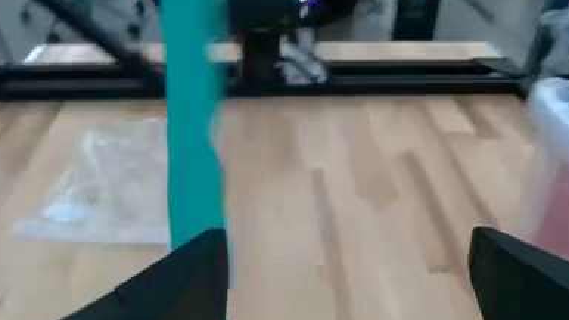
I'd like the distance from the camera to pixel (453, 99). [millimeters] Maybe 662 millimeters.
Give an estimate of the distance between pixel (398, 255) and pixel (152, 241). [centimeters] That's roughly 22.4 centimeters.
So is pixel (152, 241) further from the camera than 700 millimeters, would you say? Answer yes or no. No
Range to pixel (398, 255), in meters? I'd say 0.424 meters.
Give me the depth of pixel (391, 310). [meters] About 0.376 meters.
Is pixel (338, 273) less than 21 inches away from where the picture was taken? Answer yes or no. Yes
